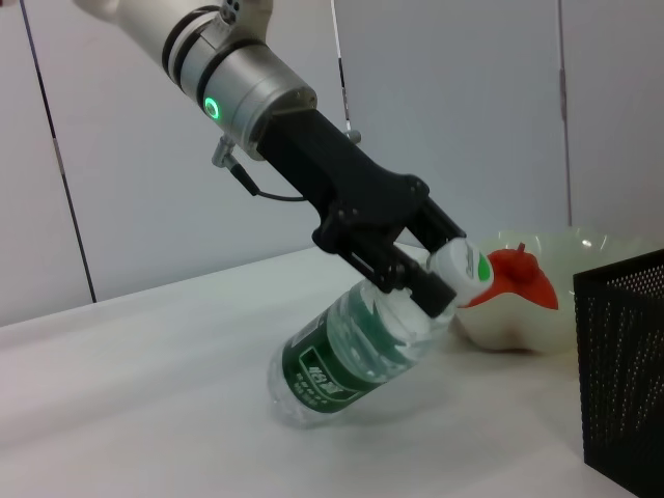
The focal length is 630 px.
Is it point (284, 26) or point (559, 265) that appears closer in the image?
point (559, 265)

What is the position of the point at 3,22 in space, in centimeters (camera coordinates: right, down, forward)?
(-39.5, -26.9, 74.5)

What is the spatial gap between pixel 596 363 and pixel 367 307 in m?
0.121

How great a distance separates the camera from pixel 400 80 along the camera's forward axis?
0.807 meters

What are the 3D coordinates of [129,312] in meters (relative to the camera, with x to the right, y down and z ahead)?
(-0.248, 0.074, 0.748)

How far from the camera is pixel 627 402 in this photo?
0.309m

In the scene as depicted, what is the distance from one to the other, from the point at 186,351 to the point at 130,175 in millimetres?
329

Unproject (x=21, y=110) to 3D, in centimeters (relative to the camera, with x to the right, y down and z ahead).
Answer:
(-38.5, -17.0, 76.8)

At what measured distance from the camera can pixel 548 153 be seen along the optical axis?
62.8cm

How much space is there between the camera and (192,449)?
0.422 metres

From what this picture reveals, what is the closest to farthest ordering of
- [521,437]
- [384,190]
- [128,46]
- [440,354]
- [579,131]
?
[384,190] < [521,437] < [440,354] < [579,131] < [128,46]

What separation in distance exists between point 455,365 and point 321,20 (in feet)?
1.959

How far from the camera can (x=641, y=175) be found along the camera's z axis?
543 millimetres

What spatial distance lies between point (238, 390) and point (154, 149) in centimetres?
44.9

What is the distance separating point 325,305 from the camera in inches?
26.50

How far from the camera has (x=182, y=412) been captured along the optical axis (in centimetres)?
47.7

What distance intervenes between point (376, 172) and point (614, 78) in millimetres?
316

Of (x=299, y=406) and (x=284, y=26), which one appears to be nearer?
(x=299, y=406)

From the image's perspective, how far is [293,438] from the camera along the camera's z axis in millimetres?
418

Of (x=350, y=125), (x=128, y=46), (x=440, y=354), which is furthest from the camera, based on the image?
(x=350, y=125)

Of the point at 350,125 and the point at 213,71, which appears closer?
the point at 213,71

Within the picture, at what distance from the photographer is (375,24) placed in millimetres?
827

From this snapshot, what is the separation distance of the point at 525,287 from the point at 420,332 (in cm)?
19.2
